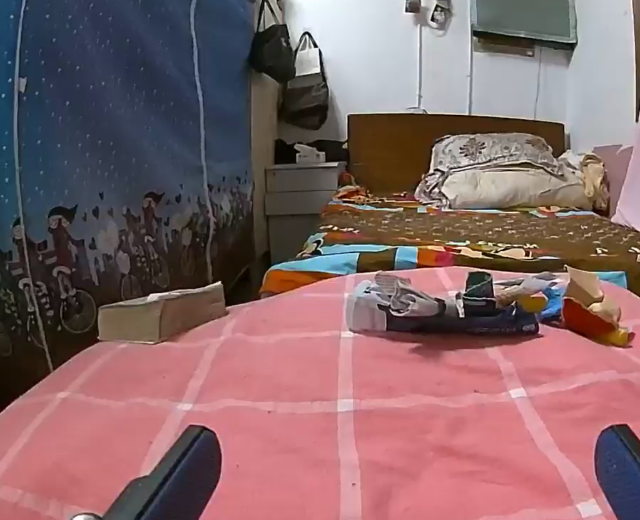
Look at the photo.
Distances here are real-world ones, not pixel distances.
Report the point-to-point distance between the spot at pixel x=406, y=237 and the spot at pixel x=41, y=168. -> Roughly 1.11 meters in a straight line.
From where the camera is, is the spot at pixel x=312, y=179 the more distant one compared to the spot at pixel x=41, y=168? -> Yep
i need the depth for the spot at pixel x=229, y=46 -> Estimated at 1.65 meters.
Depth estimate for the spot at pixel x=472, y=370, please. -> Close to 0.27 meters.
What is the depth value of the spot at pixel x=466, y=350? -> I'd estimate 0.30 meters.
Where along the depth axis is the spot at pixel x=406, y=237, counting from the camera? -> It's 1.44 meters away.
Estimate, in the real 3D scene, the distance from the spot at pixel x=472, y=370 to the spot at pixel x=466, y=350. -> roughly 0.03 meters
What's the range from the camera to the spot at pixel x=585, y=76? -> Around 2.24 meters.
